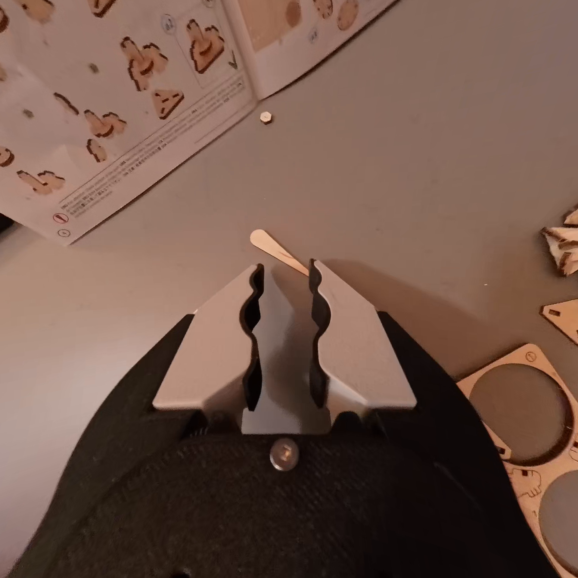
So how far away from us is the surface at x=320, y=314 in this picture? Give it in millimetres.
109 millimetres
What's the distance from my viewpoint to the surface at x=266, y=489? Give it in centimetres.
4.5 centimetres
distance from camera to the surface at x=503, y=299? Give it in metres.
0.150 metres
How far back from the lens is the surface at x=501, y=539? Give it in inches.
1.6 inches
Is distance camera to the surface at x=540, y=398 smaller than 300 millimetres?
yep
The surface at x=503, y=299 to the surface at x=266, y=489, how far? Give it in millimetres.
175 millimetres
